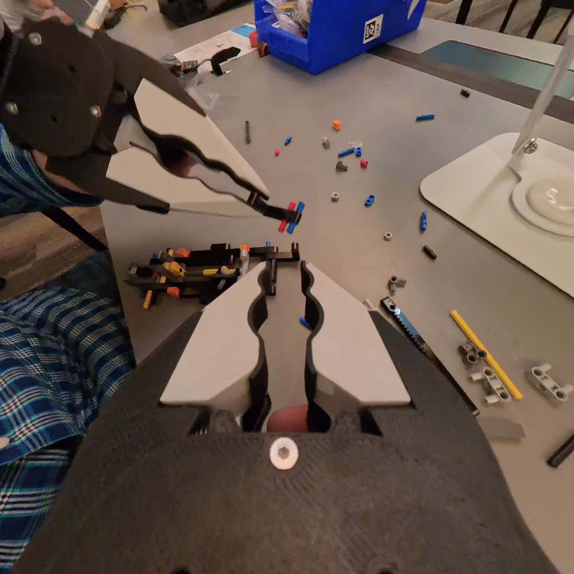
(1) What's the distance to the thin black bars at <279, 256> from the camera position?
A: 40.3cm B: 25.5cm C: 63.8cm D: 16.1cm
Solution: B
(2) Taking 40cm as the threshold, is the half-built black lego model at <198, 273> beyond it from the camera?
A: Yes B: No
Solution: B
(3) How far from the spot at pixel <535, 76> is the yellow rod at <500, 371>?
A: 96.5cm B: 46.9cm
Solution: B
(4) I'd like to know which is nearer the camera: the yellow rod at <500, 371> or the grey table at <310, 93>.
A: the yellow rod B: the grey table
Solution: A
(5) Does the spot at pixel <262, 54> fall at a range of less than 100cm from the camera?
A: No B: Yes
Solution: B
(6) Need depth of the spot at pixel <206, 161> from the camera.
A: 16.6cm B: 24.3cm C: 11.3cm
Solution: A
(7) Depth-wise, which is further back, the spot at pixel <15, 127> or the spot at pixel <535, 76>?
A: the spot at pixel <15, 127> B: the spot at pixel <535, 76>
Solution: B
